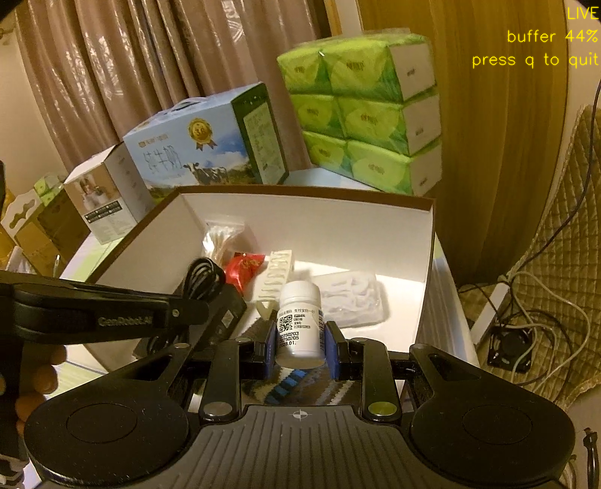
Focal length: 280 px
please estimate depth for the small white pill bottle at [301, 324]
About 0.133 m.
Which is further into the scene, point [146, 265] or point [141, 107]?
Point [141, 107].
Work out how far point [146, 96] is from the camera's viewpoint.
About 1.096 m.
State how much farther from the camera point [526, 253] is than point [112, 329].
About 0.468 m.
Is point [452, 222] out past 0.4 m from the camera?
Yes.
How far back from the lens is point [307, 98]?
About 0.436 m.
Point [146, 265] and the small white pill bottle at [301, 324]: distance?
About 0.298 m.
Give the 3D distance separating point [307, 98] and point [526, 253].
About 0.659 m.
